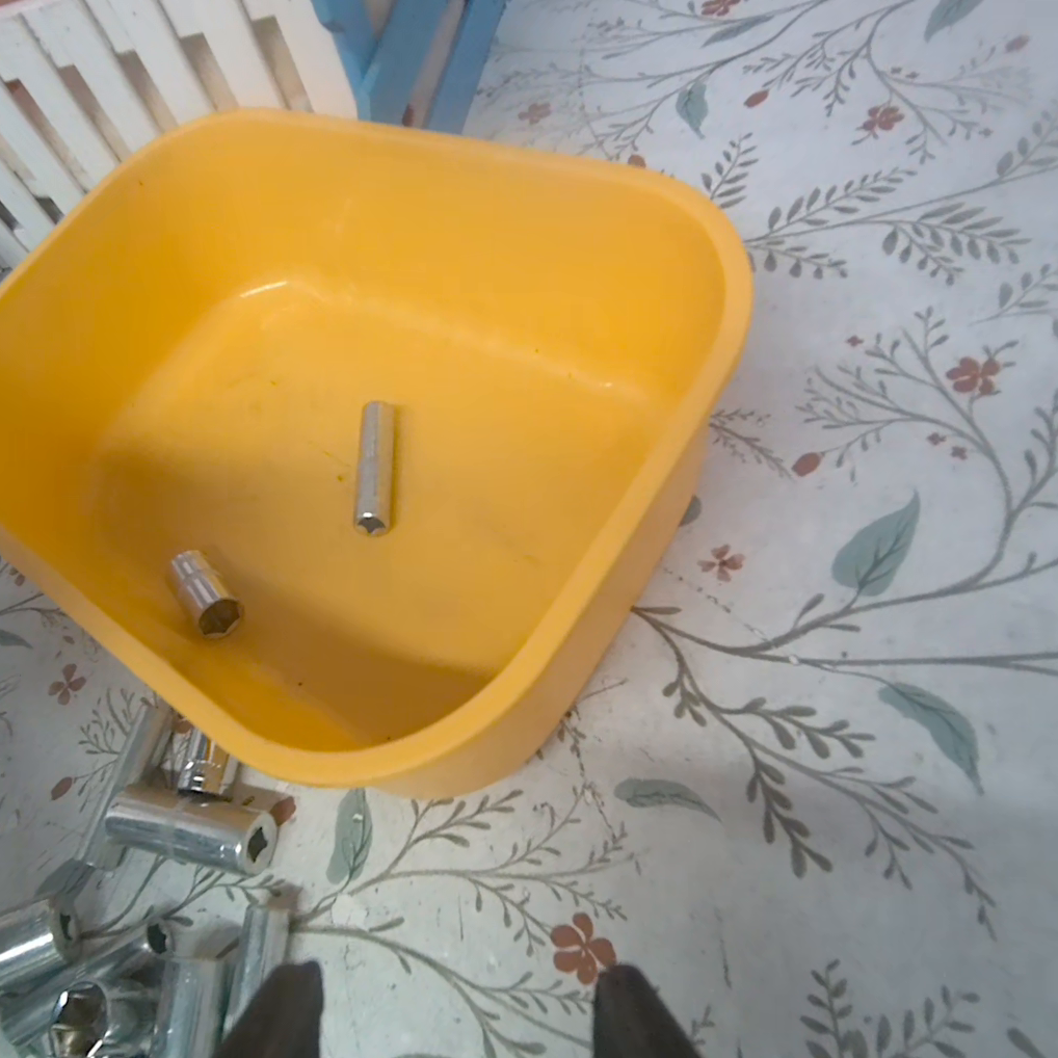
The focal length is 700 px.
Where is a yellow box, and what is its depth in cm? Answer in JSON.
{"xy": [297, 266], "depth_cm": 29.2}
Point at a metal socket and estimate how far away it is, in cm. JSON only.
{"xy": [214, 612], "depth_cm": 22.7}
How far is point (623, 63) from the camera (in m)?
0.309
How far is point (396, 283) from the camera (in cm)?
26.4
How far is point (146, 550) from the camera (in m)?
0.261
